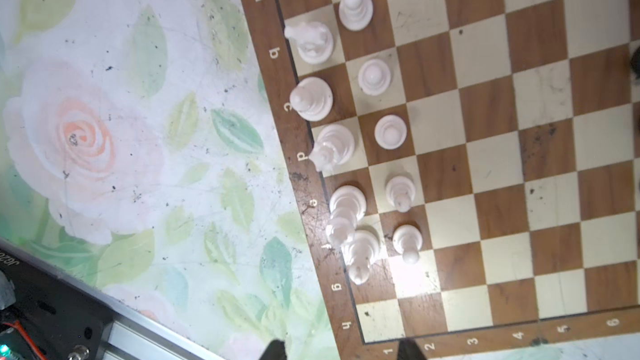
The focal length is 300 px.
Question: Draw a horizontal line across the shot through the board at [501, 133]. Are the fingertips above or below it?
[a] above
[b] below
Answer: [b]

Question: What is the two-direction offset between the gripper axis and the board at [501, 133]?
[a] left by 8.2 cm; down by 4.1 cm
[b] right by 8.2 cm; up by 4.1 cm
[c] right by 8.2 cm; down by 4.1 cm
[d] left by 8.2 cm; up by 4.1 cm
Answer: [b]

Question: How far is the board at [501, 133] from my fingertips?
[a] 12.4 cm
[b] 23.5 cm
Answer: [a]

